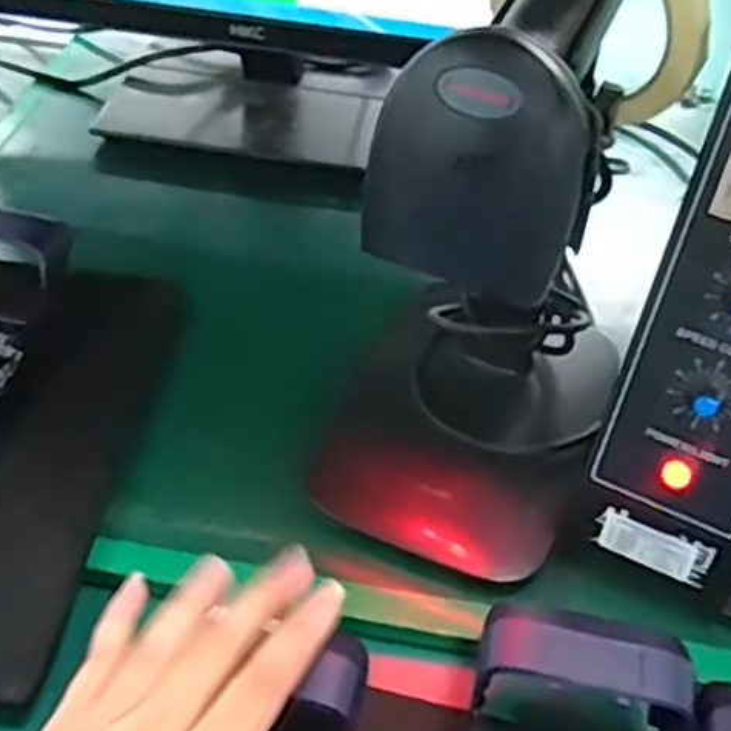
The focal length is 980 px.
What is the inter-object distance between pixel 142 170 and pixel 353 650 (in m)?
0.414

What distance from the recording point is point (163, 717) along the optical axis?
316 millimetres

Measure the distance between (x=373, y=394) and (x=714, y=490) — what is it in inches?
6.82

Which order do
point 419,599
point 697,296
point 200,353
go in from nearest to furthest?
1. point 697,296
2. point 419,599
3. point 200,353

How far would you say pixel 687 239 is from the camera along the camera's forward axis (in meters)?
0.365

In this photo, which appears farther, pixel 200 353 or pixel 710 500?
pixel 200 353

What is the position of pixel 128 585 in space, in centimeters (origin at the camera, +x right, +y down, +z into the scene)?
(-8.6, 8.0, 36.1)

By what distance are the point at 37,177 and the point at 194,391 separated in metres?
0.243

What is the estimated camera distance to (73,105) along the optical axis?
698 millimetres

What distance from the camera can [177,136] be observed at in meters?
0.705

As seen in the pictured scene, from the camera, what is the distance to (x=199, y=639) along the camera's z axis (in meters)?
0.339

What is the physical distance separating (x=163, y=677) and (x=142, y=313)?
255mm

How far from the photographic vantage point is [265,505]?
0.462m

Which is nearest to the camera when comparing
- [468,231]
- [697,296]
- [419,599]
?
[468,231]

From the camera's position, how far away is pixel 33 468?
0.460 m

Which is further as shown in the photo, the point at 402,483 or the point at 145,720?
the point at 402,483

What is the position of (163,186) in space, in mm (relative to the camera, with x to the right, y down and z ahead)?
(-138, -123, 666)

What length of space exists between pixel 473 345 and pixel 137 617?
224 mm

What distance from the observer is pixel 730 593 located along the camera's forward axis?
0.415 m

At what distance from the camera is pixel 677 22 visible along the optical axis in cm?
36.2

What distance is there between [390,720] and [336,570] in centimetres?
6.8

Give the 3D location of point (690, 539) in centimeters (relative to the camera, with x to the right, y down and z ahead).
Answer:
(13.3, 7.1, 40.2)

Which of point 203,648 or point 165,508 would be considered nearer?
point 203,648
